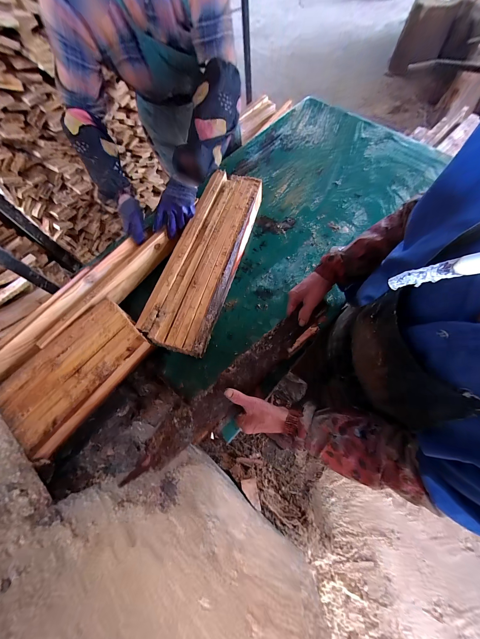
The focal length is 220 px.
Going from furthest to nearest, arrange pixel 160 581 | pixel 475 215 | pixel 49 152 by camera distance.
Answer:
pixel 49 152, pixel 160 581, pixel 475 215

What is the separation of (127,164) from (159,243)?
3.956 ft

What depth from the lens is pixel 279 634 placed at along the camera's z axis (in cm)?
49.3

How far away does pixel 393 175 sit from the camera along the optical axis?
77.2cm

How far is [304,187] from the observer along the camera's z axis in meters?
0.770

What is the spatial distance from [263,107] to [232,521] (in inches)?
107.17

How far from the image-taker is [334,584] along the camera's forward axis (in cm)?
101.3

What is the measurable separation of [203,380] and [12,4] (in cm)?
144.6

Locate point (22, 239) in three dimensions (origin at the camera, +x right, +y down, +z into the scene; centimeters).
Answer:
(-123.4, -45.4, 126.5)

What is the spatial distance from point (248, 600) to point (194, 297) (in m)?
0.708

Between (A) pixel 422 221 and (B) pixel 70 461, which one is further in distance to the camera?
(B) pixel 70 461

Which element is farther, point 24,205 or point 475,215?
point 24,205

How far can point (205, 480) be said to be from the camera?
0.880 meters

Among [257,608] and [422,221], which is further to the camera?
[257,608]

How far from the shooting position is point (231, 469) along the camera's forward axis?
115.8 centimetres

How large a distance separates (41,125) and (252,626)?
71.14 inches

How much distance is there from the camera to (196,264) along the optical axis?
1.907ft

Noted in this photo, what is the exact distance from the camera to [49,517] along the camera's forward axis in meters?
0.342

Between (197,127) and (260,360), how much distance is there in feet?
1.925

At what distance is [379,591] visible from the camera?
3.312 feet

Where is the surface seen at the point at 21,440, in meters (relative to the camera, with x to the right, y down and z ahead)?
(-0.410, 0.227, 0.419)

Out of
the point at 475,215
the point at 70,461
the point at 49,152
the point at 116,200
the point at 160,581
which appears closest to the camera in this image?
the point at 475,215

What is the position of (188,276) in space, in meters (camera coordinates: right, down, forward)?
(-0.130, -0.109, 0.565)
